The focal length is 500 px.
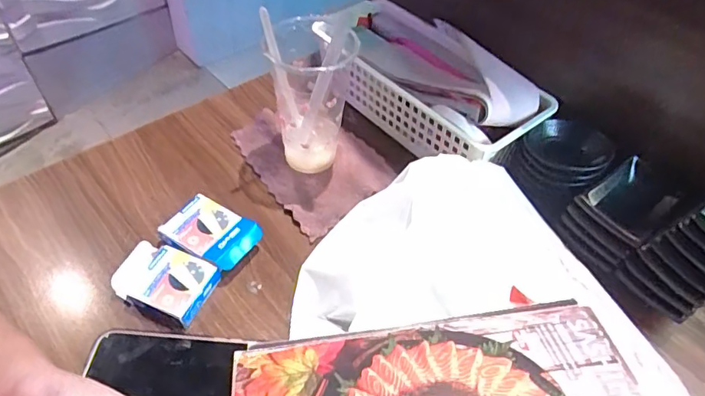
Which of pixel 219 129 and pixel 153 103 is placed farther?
pixel 153 103

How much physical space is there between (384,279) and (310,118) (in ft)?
0.641

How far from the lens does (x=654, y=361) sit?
43.2 cm

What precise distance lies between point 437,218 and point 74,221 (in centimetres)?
37.3

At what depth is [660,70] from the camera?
0.559m

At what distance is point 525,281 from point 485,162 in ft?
0.404

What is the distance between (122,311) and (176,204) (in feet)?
0.422

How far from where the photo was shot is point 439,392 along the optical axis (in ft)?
1.200

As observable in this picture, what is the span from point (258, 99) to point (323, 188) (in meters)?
0.168

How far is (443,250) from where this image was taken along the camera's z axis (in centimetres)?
46.0

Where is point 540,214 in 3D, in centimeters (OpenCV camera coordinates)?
(18.6, 1.6, 49.8)

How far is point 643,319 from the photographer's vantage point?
48.0 cm

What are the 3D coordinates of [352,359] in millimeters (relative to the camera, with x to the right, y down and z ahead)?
(0, 128, 393)

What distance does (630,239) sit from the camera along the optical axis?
0.456 meters

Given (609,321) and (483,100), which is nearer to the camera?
(609,321)

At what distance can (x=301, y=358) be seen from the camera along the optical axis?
0.395 meters

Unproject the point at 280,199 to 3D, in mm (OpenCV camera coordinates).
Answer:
(-78, 2, 542)

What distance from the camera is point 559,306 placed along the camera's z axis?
43.5 centimetres

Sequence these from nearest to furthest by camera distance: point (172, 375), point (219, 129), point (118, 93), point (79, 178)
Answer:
point (172, 375), point (79, 178), point (219, 129), point (118, 93)

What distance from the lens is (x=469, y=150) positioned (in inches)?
20.27

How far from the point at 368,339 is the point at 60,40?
152.5 cm

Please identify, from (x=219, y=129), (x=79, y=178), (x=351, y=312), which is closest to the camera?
(x=351, y=312)

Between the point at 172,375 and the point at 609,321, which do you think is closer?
the point at 172,375
